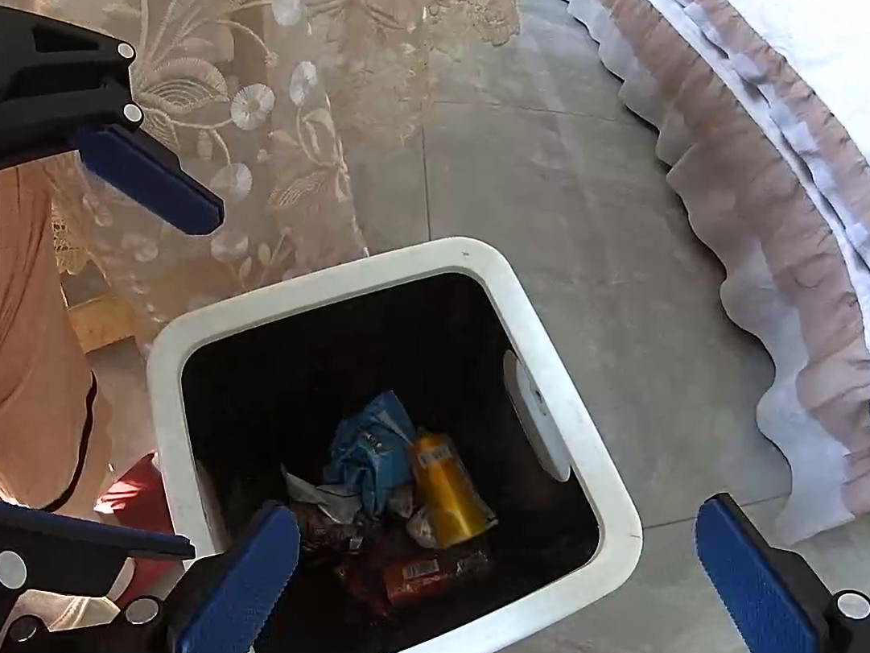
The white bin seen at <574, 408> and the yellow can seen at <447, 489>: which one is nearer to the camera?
The white bin.
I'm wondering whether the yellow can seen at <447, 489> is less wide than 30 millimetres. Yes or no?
No.
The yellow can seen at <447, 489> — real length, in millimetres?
Around 96 millimetres.
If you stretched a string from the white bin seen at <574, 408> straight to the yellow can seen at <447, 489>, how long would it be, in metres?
Around 0.186 metres.
